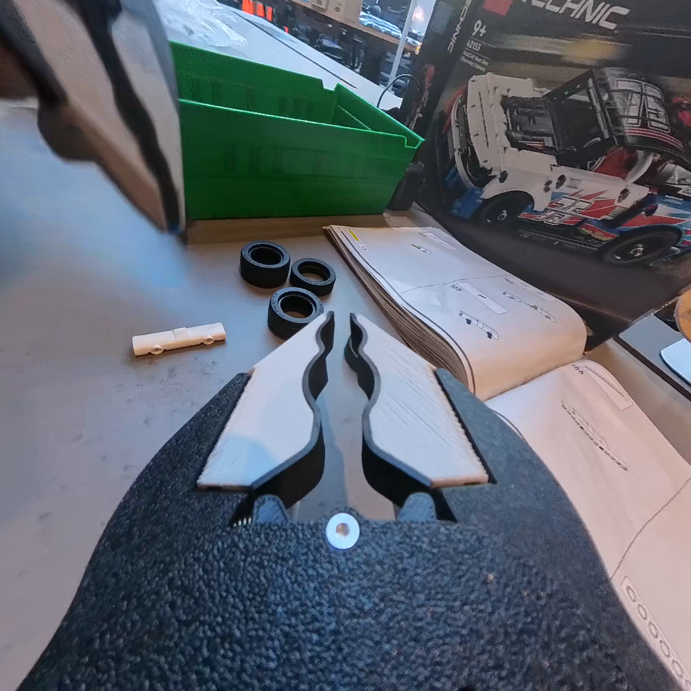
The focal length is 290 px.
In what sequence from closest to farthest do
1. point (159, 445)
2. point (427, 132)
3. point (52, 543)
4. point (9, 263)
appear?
point (52, 543) < point (159, 445) < point (9, 263) < point (427, 132)

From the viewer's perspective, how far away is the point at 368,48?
2.534 metres

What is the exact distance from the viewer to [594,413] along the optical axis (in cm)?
25.6

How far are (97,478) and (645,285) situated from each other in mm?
455

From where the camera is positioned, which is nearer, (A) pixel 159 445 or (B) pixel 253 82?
(A) pixel 159 445

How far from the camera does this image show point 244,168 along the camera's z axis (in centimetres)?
28.2

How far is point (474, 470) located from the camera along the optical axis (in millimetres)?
66

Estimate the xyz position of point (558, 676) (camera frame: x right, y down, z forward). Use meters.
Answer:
(0.027, 0.043, 0.037)

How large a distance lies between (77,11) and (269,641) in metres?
0.241

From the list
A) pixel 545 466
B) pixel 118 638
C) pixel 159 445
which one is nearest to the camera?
pixel 118 638

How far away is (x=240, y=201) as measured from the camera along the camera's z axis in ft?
1.009

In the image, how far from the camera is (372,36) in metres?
2.467

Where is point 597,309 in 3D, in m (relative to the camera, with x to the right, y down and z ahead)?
(0.275, -0.040, 0.317)

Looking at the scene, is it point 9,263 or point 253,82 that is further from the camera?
point 253,82

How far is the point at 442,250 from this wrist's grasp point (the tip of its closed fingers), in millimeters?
278

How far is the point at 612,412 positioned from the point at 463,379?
16.2cm

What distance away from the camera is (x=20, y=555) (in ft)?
0.397

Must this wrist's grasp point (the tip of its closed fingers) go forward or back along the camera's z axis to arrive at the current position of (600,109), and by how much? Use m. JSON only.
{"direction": "forward", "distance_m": 0.131}

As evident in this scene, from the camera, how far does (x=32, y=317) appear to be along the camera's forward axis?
0.188 m

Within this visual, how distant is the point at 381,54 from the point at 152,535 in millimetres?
3720

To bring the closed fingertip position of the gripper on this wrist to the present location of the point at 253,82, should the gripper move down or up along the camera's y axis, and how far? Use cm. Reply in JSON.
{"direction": "up", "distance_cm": 34.0}

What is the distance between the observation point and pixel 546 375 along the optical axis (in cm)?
26.5

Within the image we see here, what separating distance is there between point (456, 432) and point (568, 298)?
359mm

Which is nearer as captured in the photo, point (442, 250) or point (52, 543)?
point (52, 543)

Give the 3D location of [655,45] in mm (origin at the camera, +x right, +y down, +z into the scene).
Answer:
(263, -254, 246)

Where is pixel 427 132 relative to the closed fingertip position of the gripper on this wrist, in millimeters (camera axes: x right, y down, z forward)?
(127, -315, 296)

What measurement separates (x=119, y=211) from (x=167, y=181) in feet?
0.515
